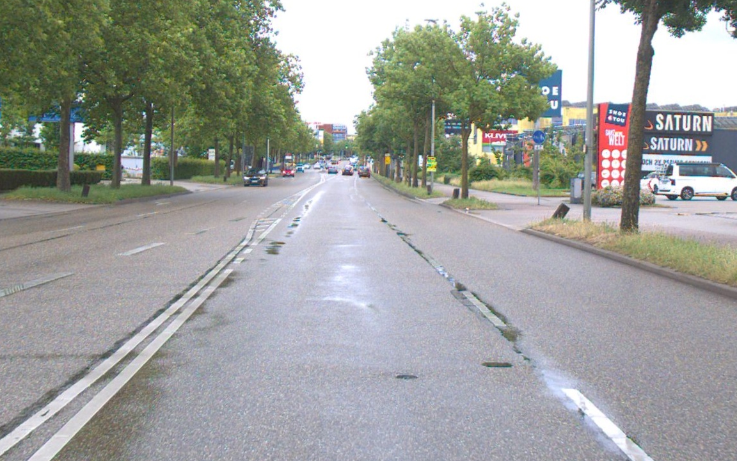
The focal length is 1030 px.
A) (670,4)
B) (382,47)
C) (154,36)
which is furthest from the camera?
(382,47)

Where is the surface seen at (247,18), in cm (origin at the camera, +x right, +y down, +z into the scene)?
(-651, -1080, 5490)

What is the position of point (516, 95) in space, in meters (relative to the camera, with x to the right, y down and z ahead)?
(6.29, -5.48, 43.62)

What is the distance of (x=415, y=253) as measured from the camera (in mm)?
18883

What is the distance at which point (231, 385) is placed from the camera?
7462 mm

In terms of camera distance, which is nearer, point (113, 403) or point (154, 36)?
point (113, 403)

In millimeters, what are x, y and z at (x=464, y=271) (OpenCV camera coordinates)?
(1457, 587, 15720)

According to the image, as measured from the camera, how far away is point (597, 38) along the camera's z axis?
80.8 ft

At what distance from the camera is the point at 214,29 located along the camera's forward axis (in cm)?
5068

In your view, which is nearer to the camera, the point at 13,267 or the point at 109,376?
the point at 109,376

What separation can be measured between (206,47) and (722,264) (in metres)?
37.4

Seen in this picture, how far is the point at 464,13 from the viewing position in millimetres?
46125

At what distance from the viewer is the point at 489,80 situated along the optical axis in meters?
43.0

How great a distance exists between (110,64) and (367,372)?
133 feet

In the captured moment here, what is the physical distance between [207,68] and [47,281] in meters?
36.7

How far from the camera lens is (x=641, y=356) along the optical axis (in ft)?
28.1

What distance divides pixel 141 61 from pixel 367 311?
104 ft

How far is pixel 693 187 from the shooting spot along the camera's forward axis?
55917 millimetres

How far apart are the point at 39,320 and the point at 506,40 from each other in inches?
1405

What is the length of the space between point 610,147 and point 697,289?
34.5 meters

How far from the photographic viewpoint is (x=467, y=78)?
43.2 metres

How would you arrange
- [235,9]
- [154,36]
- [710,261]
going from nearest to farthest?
[710,261] < [154,36] < [235,9]
